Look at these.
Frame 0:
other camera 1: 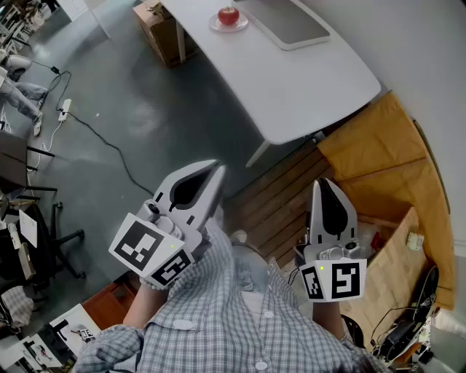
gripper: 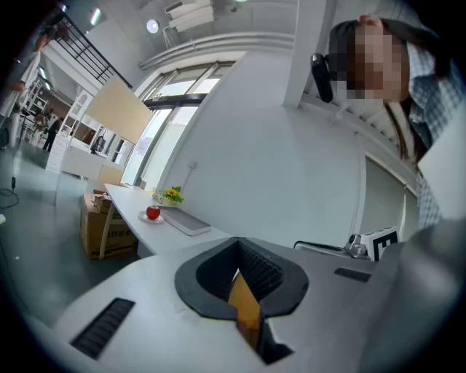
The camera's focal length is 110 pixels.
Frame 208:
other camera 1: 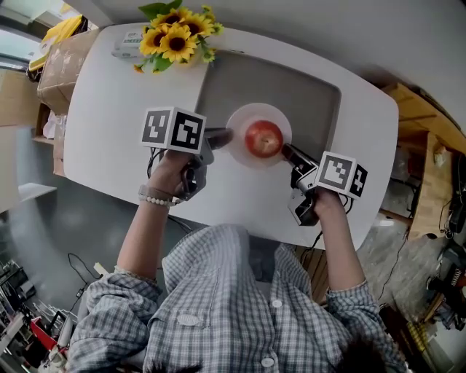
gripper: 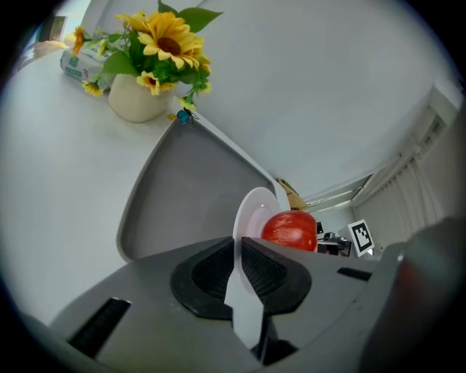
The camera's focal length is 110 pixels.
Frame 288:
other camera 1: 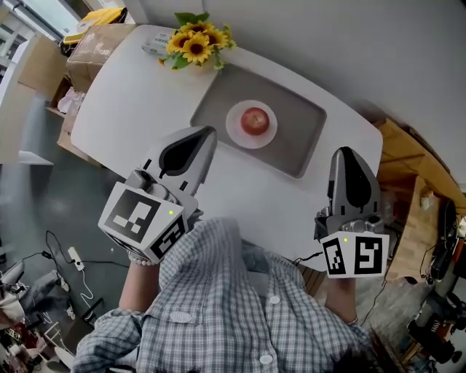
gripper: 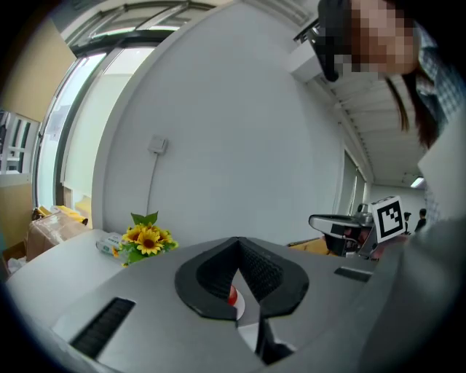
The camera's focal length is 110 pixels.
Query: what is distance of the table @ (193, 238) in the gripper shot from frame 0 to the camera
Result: 51.6 centimeters
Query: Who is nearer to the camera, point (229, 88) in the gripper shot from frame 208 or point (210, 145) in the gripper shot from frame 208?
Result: point (210, 145) in the gripper shot from frame 208
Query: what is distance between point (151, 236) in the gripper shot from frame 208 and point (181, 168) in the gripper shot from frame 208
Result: 11.0 centimeters
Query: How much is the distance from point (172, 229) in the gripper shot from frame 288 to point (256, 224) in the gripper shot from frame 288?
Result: 52.2 centimeters
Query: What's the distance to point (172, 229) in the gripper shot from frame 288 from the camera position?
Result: 53.7 centimeters
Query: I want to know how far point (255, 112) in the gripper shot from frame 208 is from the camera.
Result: 39.6 centimeters
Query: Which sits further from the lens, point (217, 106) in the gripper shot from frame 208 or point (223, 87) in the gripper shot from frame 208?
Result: point (217, 106) in the gripper shot from frame 208
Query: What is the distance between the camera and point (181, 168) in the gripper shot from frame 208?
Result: 17.0 centimeters
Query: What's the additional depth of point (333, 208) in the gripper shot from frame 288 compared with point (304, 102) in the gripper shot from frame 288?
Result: 29.8 centimeters
